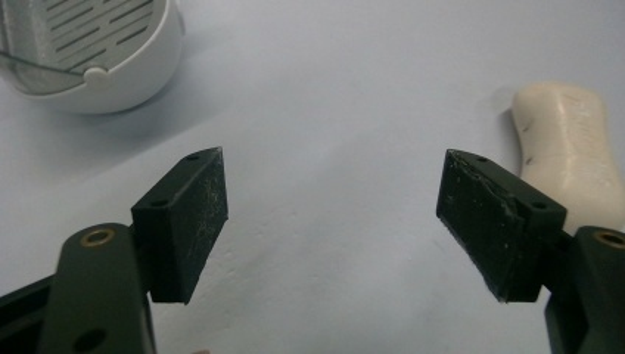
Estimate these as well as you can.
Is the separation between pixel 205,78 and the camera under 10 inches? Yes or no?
yes
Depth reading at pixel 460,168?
3.7 inches
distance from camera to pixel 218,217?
3.9 inches
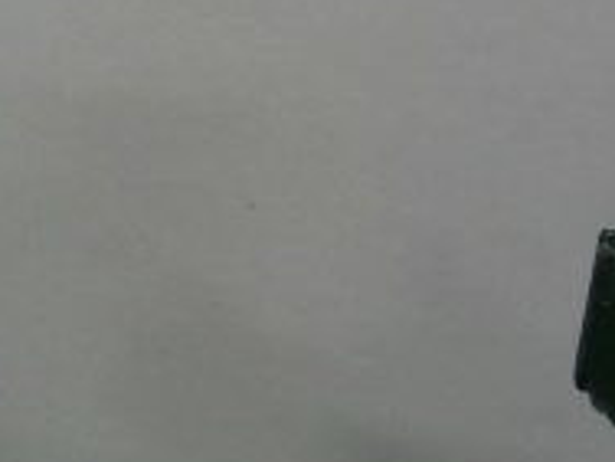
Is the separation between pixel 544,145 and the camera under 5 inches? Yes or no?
no
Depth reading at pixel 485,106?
7.4 inches
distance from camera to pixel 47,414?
5.2 inches
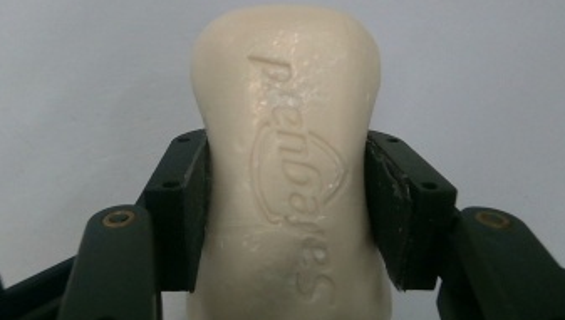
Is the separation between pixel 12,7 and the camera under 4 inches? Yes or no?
no
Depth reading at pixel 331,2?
6.3 inches
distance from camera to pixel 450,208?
2.9 inches
